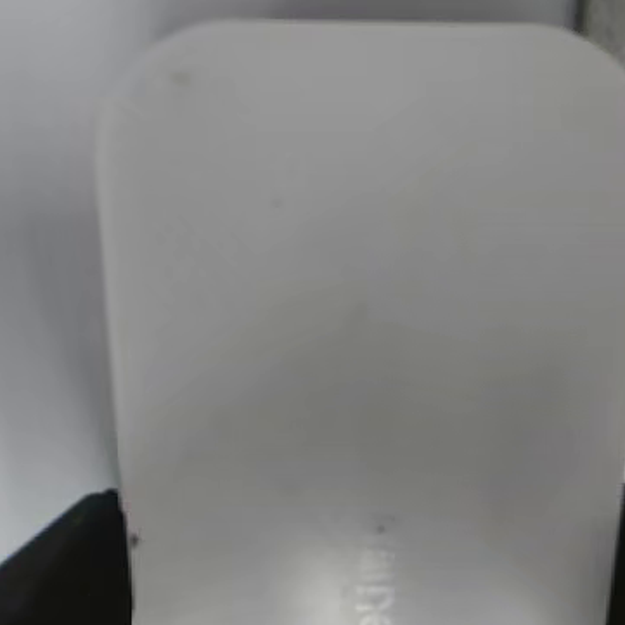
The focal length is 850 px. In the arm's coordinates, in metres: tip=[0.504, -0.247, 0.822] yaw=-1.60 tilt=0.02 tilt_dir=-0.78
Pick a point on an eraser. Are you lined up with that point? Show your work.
Eraser: at (367, 385)
Going straight down, the gripper lands at: (362, 548)
Gap right in the image ≈ 0.000 m
Gap up in the image ≈ 0.029 m
Image right, in the arm's axes = (cos(yaw), sin(yaw)) = (cos(-1.60), sin(-1.60)) = (-0.029, -1.000)
Image up, in the arm's axes = (-sin(yaw), cos(yaw)) = (1.000, -0.029)
Move = gap right * image right + gap up * image up = 0.000 * (-0.029, -1.000) + 0.029 * (1.000, -0.029) = (0.029, -0.001) m
Target = tip + move = (0.504, -0.247) + (0.029, -0.001) = (0.533, -0.248) m
Length of the move = sqrt(0.029^2 + (-0.001)^2) = 0.029 m
Lined up (within 0.02 m)? 0.029 >= 0.02, so no
